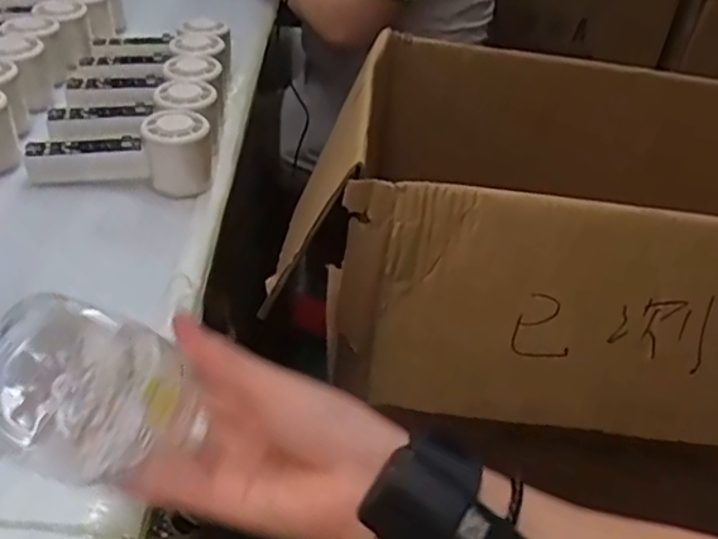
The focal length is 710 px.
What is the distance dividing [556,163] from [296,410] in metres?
0.828

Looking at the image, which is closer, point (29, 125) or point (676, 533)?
point (676, 533)

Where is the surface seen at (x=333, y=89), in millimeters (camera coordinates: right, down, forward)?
(-46, -319, 1260)

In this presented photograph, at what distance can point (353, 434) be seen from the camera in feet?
1.010

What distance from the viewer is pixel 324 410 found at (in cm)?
31.1

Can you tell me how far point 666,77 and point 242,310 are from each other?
640mm

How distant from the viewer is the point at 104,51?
789mm

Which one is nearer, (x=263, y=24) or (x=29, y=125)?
(x=29, y=125)

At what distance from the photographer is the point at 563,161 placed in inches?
40.97

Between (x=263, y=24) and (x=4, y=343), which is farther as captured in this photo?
(x=263, y=24)

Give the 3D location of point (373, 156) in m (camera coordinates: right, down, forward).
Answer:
(0.022, -0.169, 1.060)

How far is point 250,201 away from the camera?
109.0 cm

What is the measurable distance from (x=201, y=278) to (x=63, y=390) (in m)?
0.316

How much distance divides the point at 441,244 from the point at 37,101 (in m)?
0.464

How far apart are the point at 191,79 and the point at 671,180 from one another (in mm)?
689

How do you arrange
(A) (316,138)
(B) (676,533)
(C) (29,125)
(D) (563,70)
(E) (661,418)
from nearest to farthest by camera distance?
(B) (676,533) < (E) (661,418) < (C) (29,125) < (D) (563,70) < (A) (316,138)

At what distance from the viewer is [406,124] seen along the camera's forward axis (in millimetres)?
1000

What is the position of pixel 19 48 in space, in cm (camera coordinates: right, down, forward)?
(-33.0, -21.4, 69.1)

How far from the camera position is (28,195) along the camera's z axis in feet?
1.909

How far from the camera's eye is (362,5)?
35.95 inches

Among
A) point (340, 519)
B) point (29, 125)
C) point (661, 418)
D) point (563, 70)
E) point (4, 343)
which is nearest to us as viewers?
point (4, 343)

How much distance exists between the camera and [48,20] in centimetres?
74.3

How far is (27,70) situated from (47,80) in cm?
2.1
